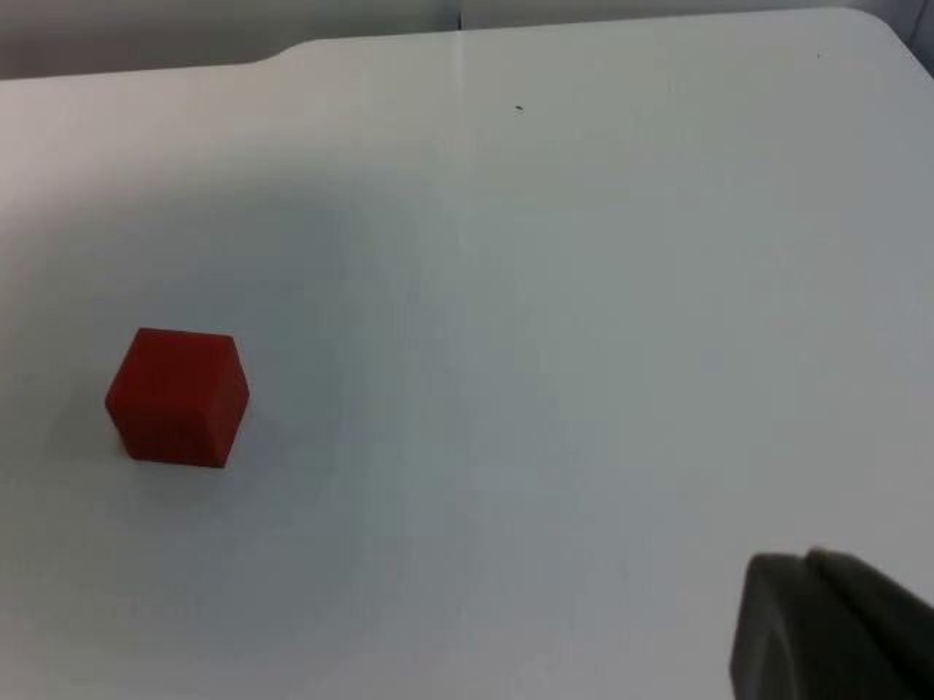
1. Find the true width of the cube at 178,395.
~0.073 m.
